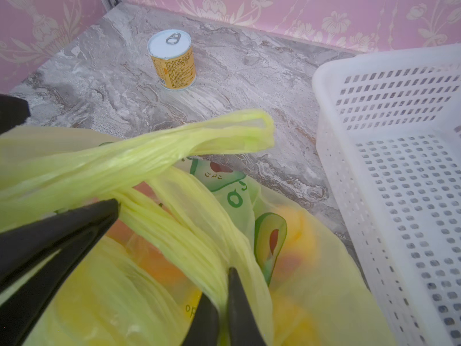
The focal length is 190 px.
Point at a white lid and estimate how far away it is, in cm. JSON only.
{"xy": [163, 49], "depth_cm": 32.2}
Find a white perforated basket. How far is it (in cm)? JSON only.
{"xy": [407, 138], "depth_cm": 28.8}
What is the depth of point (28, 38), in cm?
43.9
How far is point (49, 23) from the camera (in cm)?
46.5
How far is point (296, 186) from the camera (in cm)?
26.9
